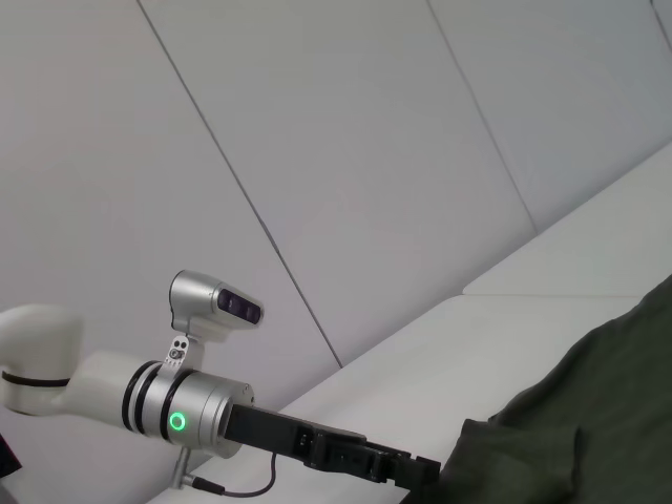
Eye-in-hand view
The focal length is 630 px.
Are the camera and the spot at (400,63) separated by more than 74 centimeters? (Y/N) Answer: Y
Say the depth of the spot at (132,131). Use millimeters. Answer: 815 millimeters
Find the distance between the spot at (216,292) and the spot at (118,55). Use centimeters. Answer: 47.0 centimeters
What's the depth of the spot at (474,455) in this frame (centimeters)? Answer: 47.1 centimeters
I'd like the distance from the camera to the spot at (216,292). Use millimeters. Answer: 479 millimeters
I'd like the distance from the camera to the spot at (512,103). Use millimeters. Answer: 1007 millimeters
